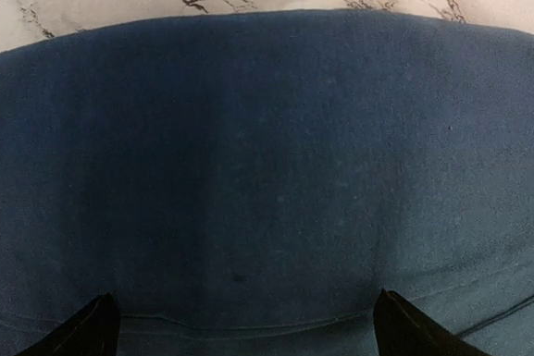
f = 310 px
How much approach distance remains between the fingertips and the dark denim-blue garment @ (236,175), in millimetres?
22
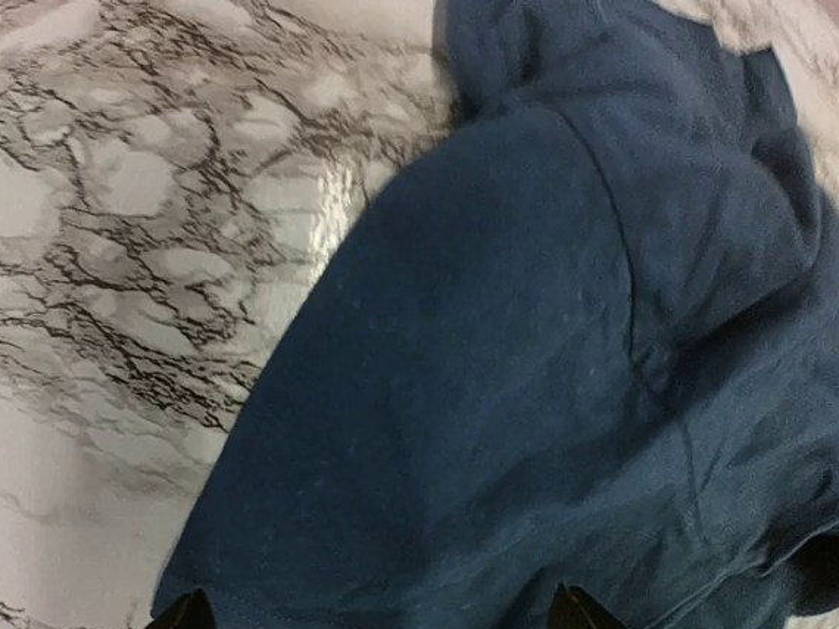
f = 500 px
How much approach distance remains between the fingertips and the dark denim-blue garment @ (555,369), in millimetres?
85
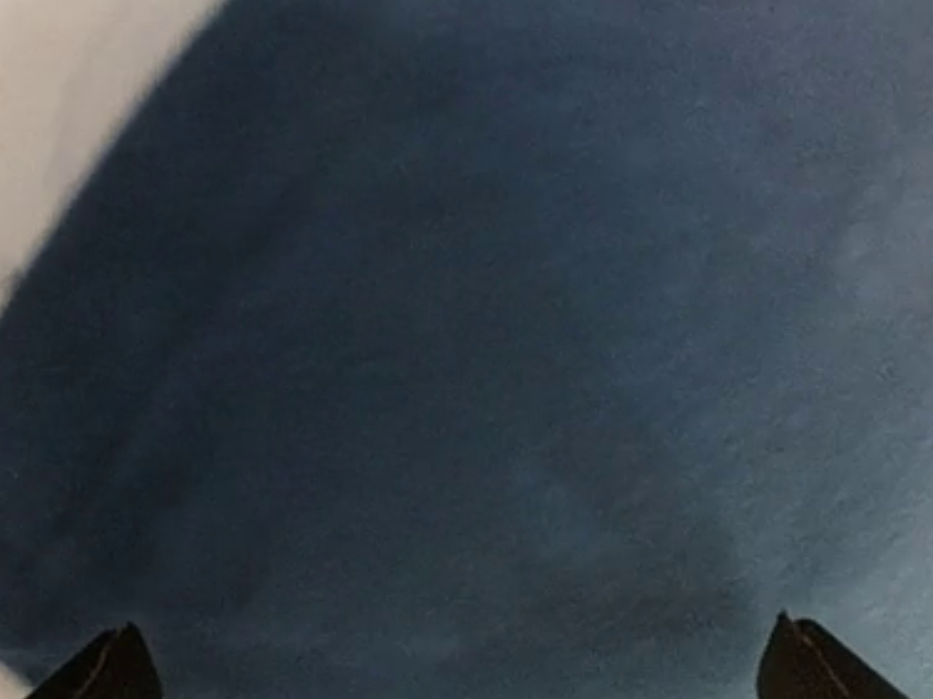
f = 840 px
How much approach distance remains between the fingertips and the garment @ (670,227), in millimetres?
21
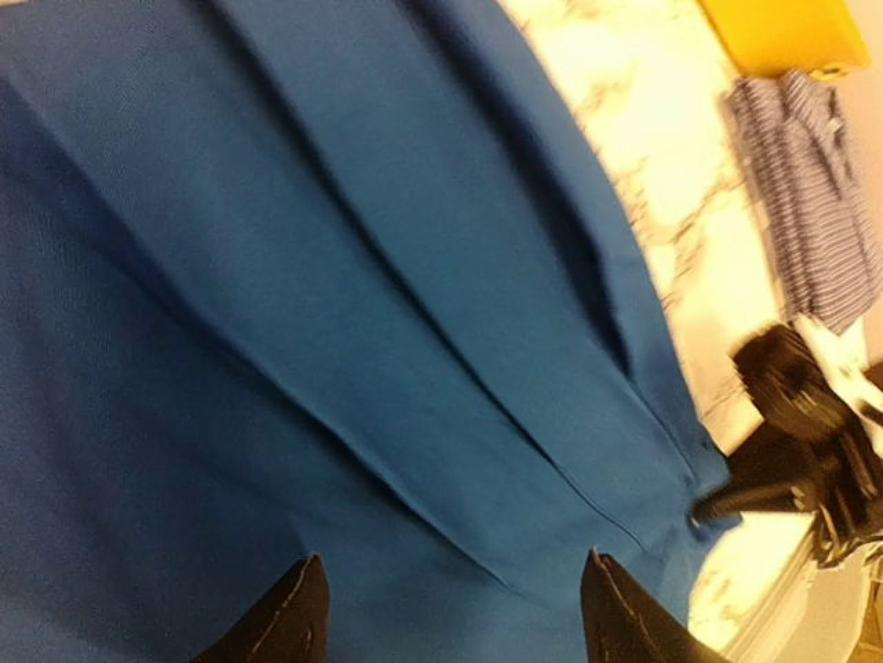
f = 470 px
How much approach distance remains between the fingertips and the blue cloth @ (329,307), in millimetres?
74
